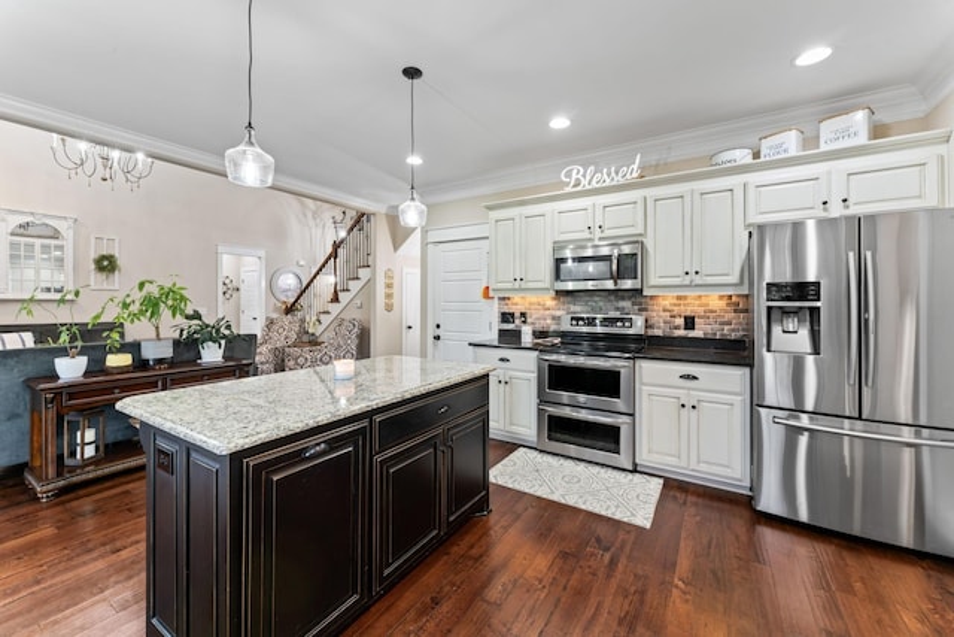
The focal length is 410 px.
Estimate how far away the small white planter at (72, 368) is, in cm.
293.2
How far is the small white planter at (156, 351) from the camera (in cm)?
343.4
